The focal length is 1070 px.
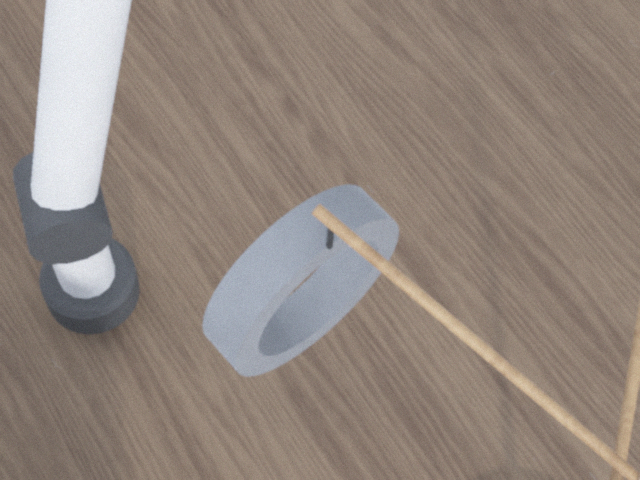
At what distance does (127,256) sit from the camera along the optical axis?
0.77 m

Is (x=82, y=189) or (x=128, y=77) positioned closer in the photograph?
(x=82, y=189)

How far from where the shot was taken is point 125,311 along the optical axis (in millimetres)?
771

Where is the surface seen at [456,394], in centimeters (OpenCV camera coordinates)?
(9.8, 11.1, 76.7)

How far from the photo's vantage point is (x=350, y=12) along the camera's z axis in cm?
92.8

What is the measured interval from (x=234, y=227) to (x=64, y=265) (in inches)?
6.19

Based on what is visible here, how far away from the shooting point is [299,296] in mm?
550

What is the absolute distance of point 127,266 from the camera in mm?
766

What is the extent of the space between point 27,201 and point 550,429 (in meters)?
0.39

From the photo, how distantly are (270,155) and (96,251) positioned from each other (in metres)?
0.21

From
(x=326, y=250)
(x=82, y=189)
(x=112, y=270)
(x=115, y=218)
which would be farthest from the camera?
(x=115, y=218)

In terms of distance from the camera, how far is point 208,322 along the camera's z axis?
488 mm

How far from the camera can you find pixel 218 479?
73.1cm

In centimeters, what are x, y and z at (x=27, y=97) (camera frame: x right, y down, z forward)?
(-24.0, -11.7, 87.4)

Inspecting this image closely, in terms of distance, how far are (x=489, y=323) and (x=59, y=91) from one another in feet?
1.25

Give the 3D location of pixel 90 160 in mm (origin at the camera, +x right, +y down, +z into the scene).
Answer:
(-131, -45, 611)

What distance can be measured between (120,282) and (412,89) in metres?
0.30

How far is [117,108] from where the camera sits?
2.862 feet

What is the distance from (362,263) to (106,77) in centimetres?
16.4

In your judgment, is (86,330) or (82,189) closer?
(82,189)

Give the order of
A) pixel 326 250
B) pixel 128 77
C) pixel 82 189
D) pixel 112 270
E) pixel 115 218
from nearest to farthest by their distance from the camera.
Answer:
pixel 326 250 → pixel 82 189 → pixel 112 270 → pixel 115 218 → pixel 128 77

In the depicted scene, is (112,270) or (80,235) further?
(112,270)

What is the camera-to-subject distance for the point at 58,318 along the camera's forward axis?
76.5 centimetres
